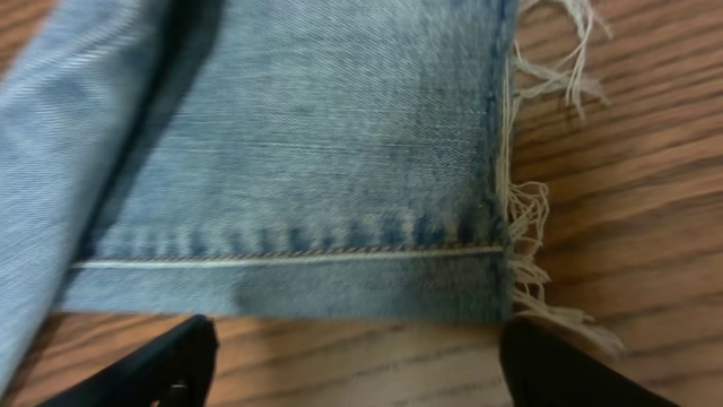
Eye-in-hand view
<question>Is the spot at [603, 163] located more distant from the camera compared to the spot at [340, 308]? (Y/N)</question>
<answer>N</answer>
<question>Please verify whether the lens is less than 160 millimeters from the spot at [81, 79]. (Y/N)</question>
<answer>Y</answer>
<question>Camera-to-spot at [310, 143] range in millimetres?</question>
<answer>Roughly 105 millimeters</answer>
